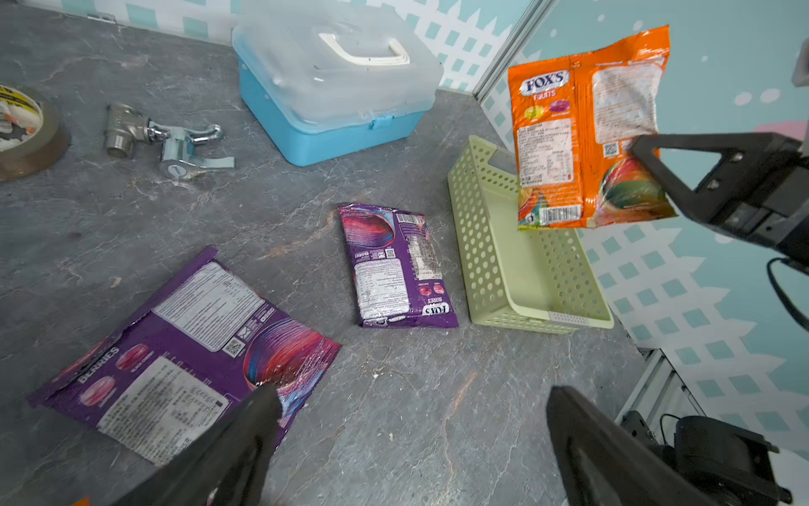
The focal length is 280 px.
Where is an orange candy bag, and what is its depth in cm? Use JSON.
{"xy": [582, 99], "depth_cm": 27.0}
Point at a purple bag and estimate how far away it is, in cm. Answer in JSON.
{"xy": [403, 297], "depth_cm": 33.9}
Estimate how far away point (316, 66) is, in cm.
29.1
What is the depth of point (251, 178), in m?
0.343
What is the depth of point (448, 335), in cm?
37.0
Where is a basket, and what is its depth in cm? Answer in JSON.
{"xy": [529, 280], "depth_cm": 49.4}
